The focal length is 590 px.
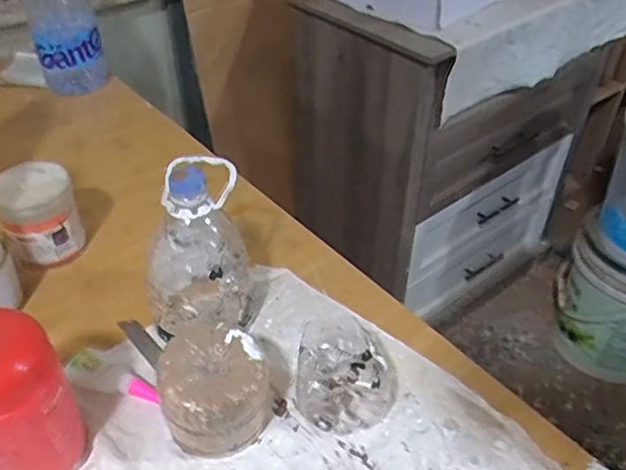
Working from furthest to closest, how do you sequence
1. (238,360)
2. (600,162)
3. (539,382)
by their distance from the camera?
1. (600,162)
2. (539,382)
3. (238,360)

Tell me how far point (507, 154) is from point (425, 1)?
422 mm

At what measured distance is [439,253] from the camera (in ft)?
4.758

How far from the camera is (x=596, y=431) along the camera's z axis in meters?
1.439

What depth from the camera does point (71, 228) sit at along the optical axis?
638 mm

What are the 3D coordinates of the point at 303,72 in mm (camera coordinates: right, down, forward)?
(-22, -360, 1305)

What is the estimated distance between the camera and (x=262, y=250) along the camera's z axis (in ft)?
2.175

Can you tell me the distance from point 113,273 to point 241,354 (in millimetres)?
244

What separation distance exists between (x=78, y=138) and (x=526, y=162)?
104.1 centimetres

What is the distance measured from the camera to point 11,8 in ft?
3.321

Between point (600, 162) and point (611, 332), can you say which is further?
point (600, 162)

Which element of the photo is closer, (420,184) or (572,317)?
(420,184)

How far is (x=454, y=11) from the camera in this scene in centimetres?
116.0

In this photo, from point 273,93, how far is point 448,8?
1.427 ft

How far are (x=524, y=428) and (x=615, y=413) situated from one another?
114.2 cm

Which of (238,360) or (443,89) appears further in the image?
(443,89)

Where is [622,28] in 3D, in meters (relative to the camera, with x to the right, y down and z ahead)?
(0.682, -0.456, 1.352)

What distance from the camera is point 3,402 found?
0.383 meters

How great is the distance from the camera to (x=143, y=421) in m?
0.497

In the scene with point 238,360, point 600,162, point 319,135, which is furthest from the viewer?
point 600,162

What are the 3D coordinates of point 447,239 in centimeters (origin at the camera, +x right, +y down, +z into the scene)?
(31.8, 1.2, 142.8)

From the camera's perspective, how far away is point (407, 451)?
1.590ft

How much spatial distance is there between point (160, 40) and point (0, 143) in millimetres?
515
